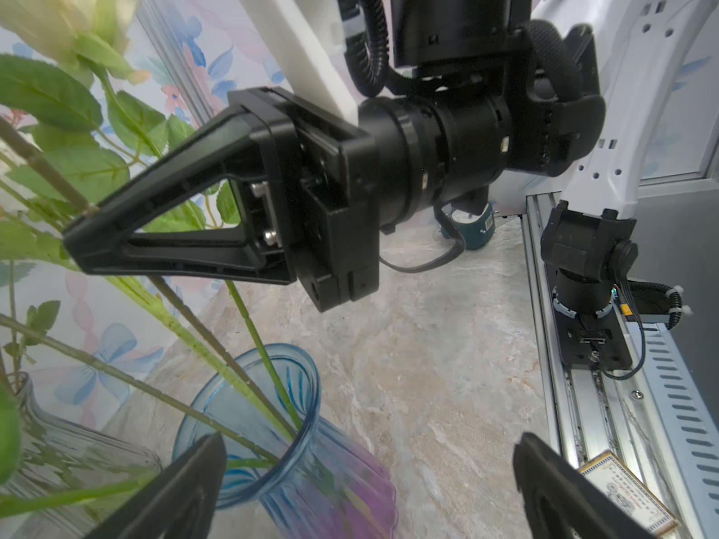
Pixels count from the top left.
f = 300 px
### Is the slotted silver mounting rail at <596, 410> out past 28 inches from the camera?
No.

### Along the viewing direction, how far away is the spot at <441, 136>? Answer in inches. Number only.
5.6

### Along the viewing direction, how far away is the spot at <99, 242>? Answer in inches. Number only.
4.3

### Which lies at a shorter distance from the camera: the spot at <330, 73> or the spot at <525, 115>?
spot at <330, 73>

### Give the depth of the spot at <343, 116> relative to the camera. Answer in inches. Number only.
4.3

